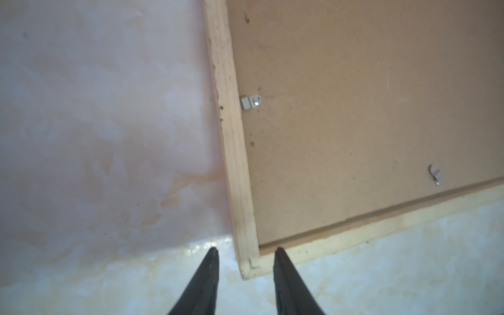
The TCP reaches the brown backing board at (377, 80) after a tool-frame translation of 11cm right, 8cm up and 10cm forward.
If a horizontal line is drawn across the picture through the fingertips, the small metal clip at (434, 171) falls above it.
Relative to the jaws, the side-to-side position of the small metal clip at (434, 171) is 18cm right.
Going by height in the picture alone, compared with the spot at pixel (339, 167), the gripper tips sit lower.
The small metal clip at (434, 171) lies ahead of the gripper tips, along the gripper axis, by 8cm.
